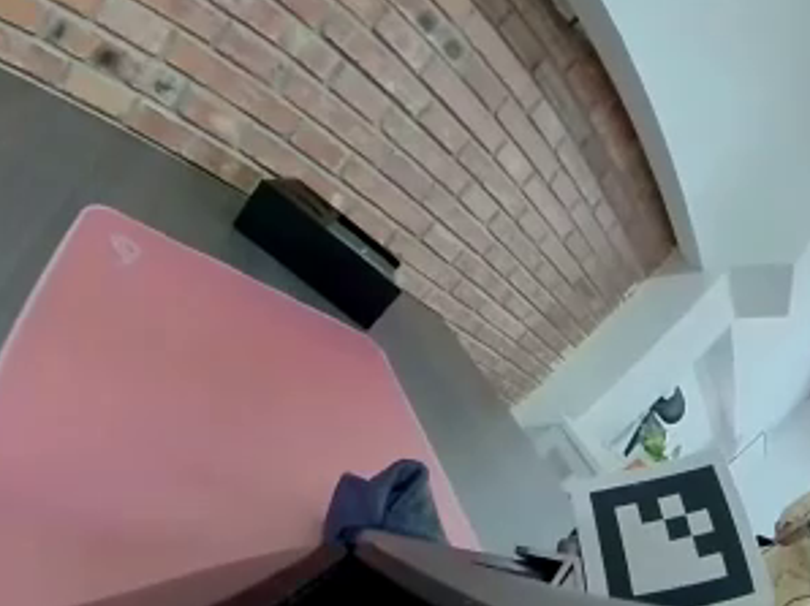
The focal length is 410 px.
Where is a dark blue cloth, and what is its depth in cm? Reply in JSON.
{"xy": [398, 504], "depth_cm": 22.6}
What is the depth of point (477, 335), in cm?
115.5
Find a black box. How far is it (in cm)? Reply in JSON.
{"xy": [313, 237], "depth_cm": 55.7}
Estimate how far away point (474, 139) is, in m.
0.761
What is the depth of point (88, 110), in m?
0.528
